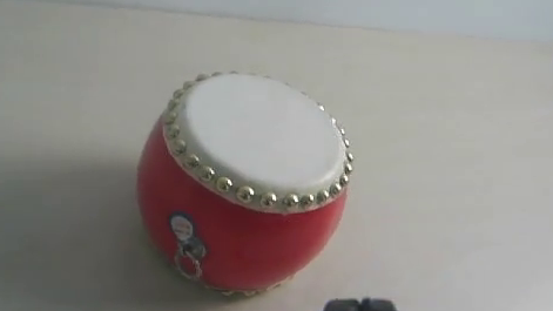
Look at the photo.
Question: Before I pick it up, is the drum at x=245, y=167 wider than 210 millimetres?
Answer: no

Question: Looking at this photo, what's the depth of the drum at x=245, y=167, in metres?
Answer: I'd say 0.334 metres.

